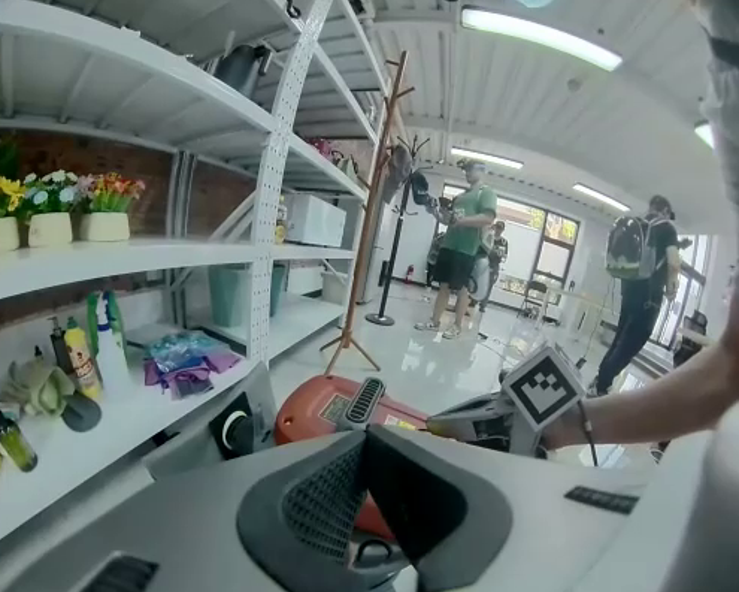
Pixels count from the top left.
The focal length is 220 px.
Prompt: Camera distance of the spot at pixel (447, 319)?
[A] 182 cm [B] 277 cm [C] 422 cm
Response: B

Prompt: Camera distance of the spot at pixel (538, 292)?
[A] 226 cm [B] 408 cm
Response: B

Prompt: Camera distance of the spot at pixel (432, 177)?
[A] 454 cm [B] 209 cm
Response: A

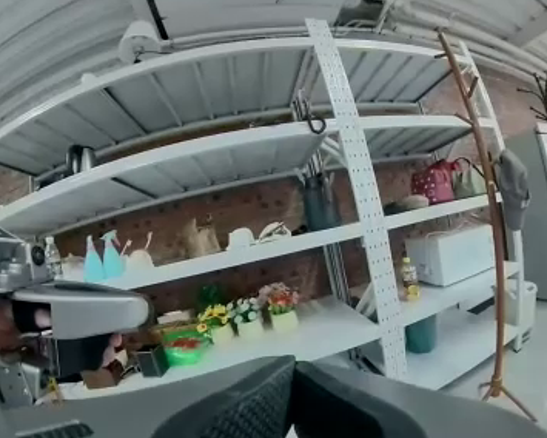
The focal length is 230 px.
Prompt: Camera distance of the spot at pixel (375, 201)?
[A] 86 cm [B] 150 cm [C] 261 cm [D] 455 cm
Response: A

Prompt: Camera distance of the spot at pixel (93, 236)?
[A] 139 cm [B] 76 cm
Response: A

Prompt: Camera distance of the spot at pixel (469, 175)?
[A] 100 cm [B] 21 cm [C] 46 cm
Response: A

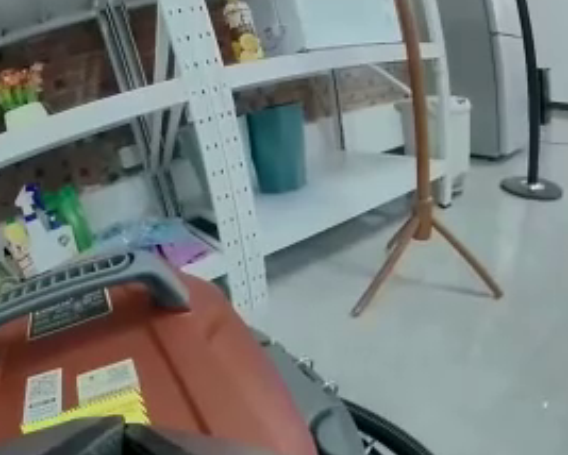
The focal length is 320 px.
Prompt: Camera distance of the spot at pixel (271, 415)?
[A] 13 cm [B] 7 cm
Response: A

Prompt: Camera distance of the spot at pixel (171, 71)?
[A] 80 cm [B] 166 cm
Response: A

Prompt: Camera distance of the spot at pixel (160, 105)?
[A] 112 cm [B] 348 cm [C] 63 cm [D] 197 cm
Response: C

